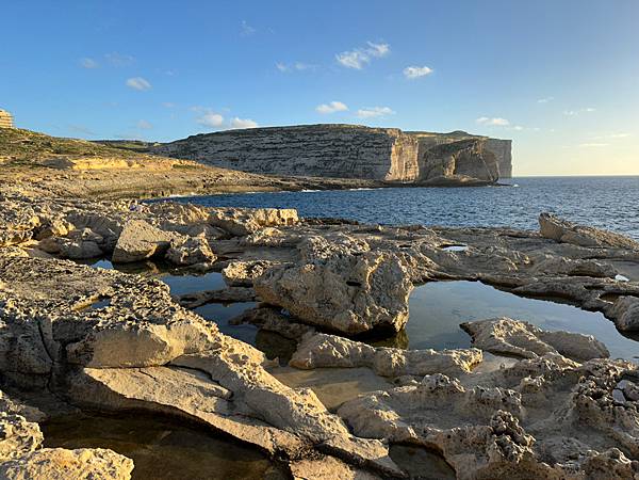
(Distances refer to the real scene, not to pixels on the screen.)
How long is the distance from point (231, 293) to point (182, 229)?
33.4ft

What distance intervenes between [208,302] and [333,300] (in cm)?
396

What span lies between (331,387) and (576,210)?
193ft

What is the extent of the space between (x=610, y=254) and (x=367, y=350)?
14604mm

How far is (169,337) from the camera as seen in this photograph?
6.64m

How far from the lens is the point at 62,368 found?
21.2 feet

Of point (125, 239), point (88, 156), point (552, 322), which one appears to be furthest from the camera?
point (88, 156)

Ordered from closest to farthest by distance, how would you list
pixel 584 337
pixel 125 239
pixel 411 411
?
pixel 411 411 < pixel 584 337 < pixel 125 239

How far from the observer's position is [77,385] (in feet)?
20.6

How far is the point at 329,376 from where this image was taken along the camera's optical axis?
7.51m

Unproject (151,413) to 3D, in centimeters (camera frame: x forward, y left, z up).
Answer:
(591, 238, -246)

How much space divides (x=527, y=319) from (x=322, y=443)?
7.93 metres

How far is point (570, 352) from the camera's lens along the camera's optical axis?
8.45 metres

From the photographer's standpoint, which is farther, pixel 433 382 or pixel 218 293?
pixel 218 293

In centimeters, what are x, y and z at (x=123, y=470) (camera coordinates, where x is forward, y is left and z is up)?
(422, 200, -234)

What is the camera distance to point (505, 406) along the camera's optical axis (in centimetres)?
571

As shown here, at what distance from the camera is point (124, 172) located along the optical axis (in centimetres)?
6144

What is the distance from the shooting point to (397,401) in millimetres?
6270

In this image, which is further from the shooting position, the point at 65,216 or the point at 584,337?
the point at 65,216

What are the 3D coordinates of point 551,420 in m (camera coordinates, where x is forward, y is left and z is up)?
(5.48, -3.06, -2.38)

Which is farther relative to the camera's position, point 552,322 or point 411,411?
point 552,322

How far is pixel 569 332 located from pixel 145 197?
5706cm

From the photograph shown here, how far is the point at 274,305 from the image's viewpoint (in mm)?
10586
